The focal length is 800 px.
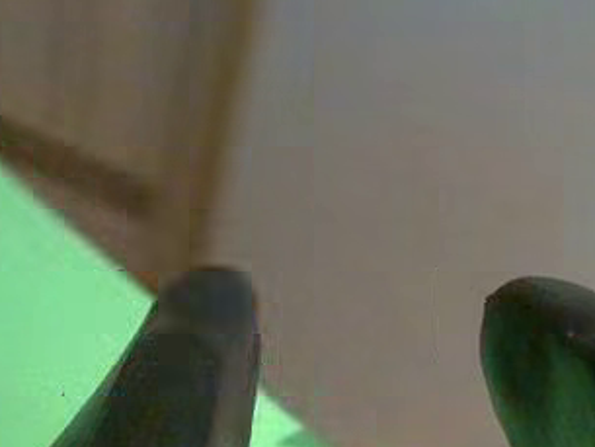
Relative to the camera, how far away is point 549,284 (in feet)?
0.294

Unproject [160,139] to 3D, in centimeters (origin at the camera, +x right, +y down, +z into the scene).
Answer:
(-14.6, -9.0, 86.2)

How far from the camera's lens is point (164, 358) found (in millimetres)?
72

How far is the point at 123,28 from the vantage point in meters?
0.829

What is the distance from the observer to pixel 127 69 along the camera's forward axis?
845mm

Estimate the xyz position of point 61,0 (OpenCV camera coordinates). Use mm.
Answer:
(-244, -230, 835)

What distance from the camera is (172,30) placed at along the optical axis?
0.812 meters

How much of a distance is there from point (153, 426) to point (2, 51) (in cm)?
90.1

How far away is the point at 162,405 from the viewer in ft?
0.215

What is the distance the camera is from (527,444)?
0.088 metres

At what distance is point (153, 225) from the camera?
90.9cm

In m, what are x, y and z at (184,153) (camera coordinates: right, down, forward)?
(-0.121, -0.075, 0.859)

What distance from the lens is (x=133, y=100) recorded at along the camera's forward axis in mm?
855
